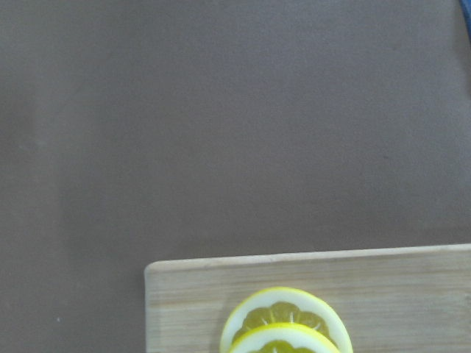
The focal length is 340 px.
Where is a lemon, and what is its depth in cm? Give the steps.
Location: (277, 304)
Edges: (227, 319), (340, 319)
Apparent size = 340 - 227 = 113 px
True size ≈ 5.1 cm
Distance = focal length × true size / apparent size = 340 × 5.1 / 113 = 15.3 cm
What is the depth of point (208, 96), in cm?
20.1
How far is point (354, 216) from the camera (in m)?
0.185
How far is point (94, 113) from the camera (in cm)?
20.5
